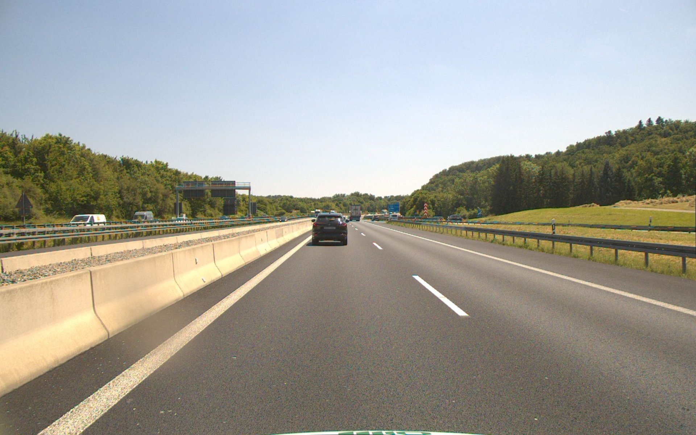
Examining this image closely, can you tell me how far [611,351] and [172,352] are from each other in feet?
16.1

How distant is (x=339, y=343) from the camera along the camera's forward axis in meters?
6.92

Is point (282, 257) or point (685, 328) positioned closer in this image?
point (685, 328)

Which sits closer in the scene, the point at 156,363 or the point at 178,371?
the point at 178,371

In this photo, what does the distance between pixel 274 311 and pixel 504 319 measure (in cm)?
355

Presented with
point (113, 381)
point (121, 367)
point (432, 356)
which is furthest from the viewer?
point (432, 356)

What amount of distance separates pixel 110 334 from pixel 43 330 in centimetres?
135

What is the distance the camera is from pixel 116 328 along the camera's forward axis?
7292 mm

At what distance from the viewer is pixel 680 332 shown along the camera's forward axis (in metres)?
7.76

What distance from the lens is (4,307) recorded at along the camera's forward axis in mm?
5232

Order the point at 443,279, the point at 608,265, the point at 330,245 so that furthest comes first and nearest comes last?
the point at 330,245 → the point at 608,265 → the point at 443,279

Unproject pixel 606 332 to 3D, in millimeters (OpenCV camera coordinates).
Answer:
(3325, 1482, 7700)

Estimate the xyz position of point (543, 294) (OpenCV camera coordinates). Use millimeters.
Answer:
(3706, 1502, 11429)

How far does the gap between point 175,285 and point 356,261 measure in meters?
9.08

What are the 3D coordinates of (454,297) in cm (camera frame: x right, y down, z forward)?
(189, 150, 1095)

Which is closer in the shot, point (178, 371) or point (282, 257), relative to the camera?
point (178, 371)

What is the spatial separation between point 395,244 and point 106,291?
2321 centimetres

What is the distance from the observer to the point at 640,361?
6.20 meters

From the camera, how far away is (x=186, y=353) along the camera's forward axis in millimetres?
6443

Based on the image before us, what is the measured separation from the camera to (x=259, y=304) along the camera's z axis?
9996mm

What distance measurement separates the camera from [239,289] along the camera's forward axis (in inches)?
464

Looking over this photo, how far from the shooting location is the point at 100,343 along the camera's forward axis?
675cm

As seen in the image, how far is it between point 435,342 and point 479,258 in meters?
14.0
